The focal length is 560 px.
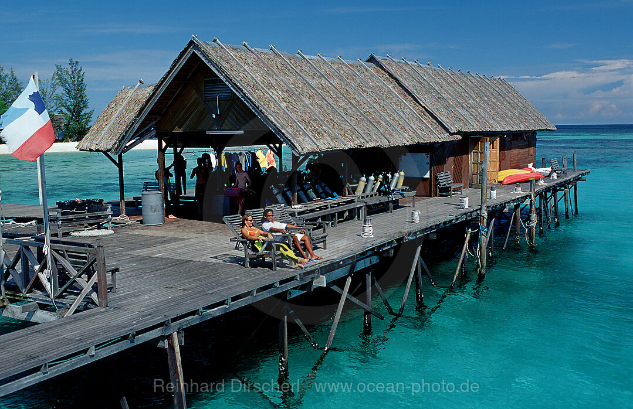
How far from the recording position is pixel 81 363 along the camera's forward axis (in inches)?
305

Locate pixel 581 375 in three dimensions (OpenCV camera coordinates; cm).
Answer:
(641, 414, 1357)

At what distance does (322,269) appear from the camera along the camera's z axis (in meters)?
12.5

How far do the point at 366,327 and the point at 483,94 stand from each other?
20650mm

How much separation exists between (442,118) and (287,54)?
7533 millimetres

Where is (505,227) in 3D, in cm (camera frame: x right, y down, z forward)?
(1007, 120, 2981)

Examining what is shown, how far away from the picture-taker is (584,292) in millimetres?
19766

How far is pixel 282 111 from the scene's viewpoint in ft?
52.2

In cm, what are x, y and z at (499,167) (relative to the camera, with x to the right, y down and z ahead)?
(965, -196, 2959)

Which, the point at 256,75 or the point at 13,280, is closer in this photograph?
the point at 13,280

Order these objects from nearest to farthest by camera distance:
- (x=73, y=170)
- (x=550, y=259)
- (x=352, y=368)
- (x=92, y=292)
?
(x=92, y=292) → (x=352, y=368) → (x=550, y=259) → (x=73, y=170)

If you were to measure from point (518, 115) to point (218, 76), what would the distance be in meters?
21.8

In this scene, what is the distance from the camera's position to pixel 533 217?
2506cm

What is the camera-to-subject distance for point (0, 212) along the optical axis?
1653cm

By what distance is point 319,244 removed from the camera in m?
14.3

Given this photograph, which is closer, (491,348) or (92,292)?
(92,292)

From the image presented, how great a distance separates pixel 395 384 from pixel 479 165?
16.3 m

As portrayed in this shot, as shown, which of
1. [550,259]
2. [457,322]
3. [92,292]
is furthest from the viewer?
[550,259]

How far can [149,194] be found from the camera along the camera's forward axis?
17.5m

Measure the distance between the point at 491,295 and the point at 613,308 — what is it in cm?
378

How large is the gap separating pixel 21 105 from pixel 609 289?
63.3 ft

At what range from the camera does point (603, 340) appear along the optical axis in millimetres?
15578

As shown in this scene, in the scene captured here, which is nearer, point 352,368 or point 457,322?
point 352,368
